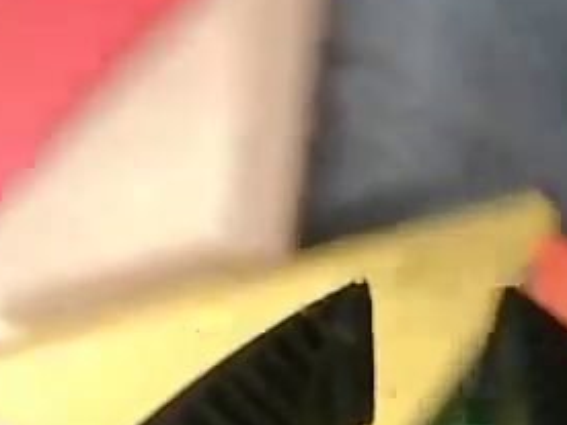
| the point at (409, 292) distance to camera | 6 in |
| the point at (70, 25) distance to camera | 6 in |
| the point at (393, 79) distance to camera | 6 in |
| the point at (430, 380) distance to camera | 6 in |
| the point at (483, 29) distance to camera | 5 in |
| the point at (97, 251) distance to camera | 6 in |
